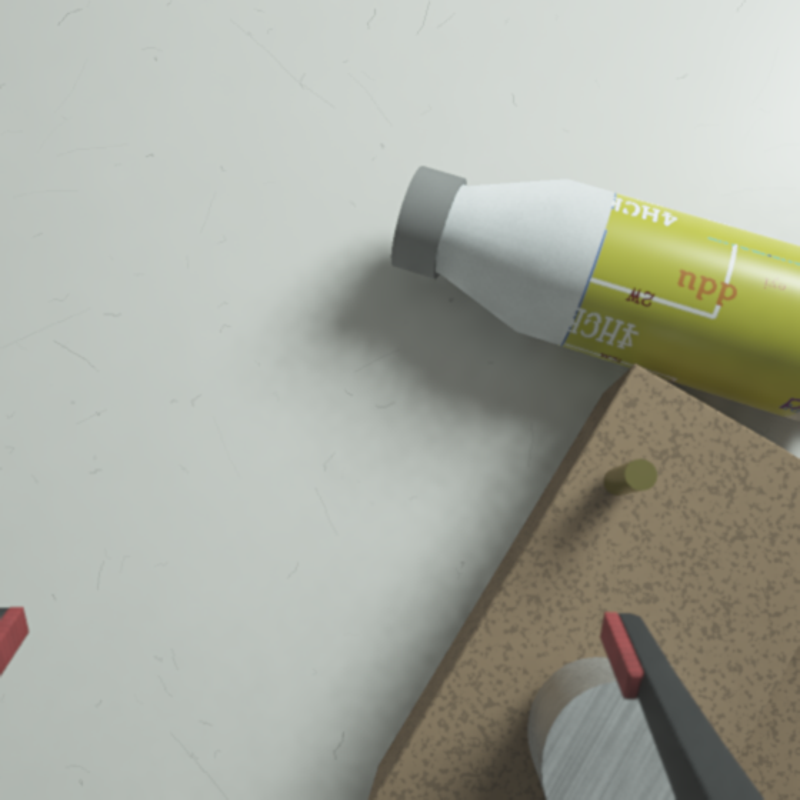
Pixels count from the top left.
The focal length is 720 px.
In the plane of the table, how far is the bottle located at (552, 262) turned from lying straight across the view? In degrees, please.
20

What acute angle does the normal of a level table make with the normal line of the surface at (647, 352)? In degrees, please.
67

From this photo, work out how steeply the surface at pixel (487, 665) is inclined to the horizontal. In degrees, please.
0

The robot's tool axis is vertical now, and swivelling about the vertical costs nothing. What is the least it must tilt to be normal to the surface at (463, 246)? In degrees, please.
40

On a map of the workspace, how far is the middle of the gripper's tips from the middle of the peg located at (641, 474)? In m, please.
0.069

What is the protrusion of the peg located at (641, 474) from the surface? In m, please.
0.023

